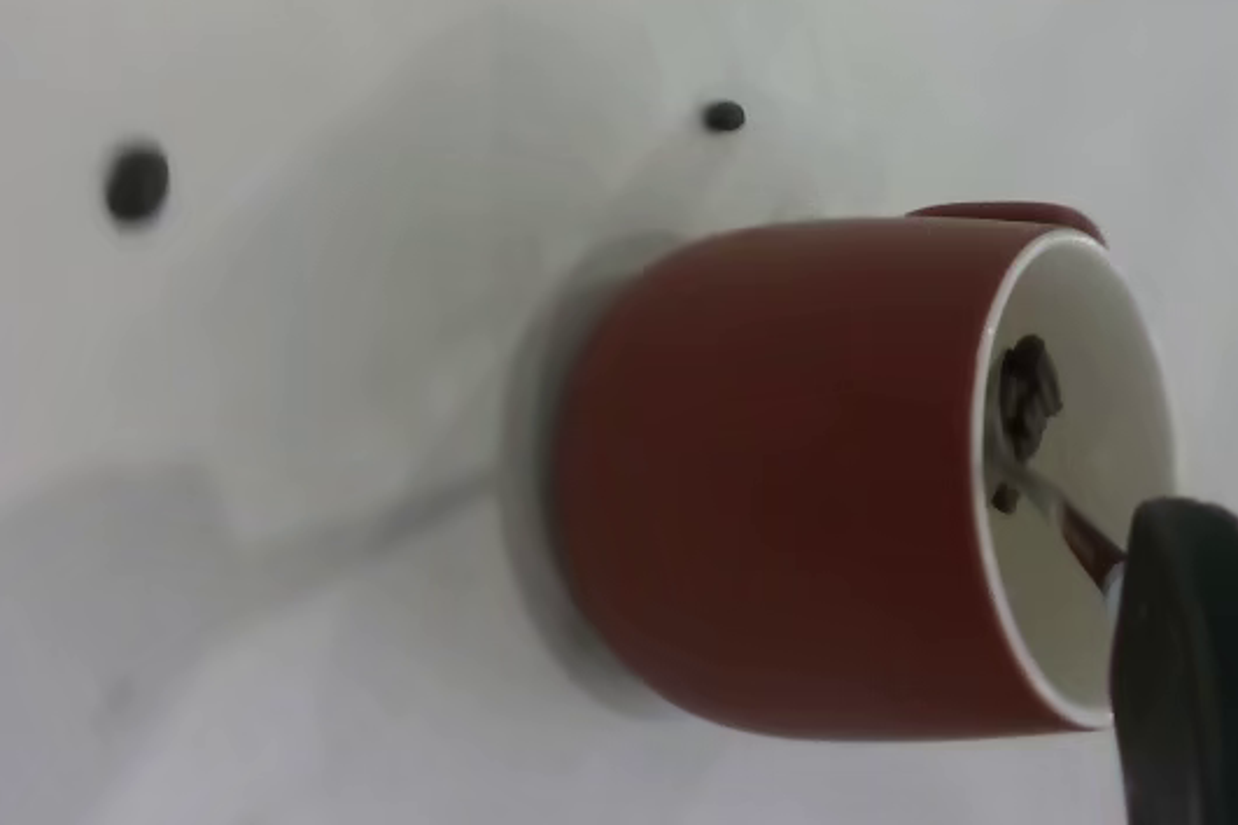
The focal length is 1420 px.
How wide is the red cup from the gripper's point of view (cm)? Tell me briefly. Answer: Best guess: 11.0 centimeters.
